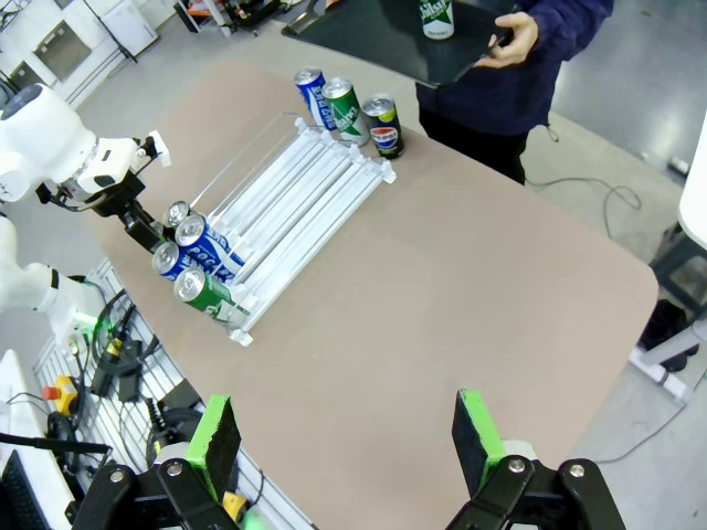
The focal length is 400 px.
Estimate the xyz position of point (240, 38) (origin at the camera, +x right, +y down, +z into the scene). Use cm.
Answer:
(-86.4, -180.9, 260.8)

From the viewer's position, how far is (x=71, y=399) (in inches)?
32.24

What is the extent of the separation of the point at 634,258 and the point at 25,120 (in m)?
0.859

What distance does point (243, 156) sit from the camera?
2.619 feet

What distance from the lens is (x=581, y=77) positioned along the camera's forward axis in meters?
1.721

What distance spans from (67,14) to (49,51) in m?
0.382

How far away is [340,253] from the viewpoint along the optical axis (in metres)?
0.642

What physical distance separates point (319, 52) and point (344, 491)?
2.473 meters

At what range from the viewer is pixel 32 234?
2.508 metres

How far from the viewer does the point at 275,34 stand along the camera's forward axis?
249.8 cm

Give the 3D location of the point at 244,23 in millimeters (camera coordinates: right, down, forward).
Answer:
(-819, -1890, 2528)

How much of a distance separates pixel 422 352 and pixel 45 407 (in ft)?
3.628

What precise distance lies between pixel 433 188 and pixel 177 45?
335.9 cm

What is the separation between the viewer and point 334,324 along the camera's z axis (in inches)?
23.58

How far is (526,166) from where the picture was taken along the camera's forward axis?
5.277 feet

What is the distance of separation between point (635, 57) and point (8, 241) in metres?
2.907

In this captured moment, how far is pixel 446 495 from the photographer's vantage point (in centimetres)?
46.3

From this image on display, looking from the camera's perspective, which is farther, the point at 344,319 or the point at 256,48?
the point at 256,48

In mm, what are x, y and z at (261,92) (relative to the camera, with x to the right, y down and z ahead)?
(-221, -438, 876)

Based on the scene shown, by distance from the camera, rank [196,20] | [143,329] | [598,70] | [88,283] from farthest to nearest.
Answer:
1. [196,20]
2. [598,70]
3. [88,283]
4. [143,329]

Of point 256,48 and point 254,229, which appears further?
point 256,48

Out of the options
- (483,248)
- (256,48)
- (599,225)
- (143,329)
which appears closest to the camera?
(483,248)

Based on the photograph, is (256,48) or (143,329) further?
(256,48)
